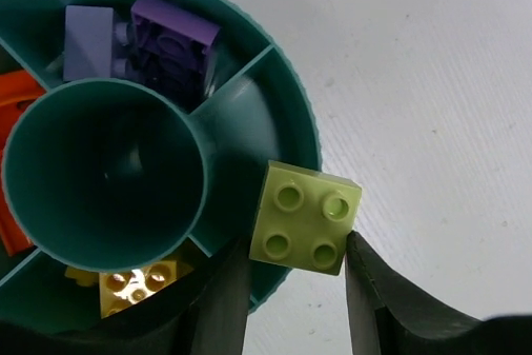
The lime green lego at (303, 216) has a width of 3 cm.
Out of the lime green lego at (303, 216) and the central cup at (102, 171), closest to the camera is the lime green lego.
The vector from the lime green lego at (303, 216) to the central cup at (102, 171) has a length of 12 cm.
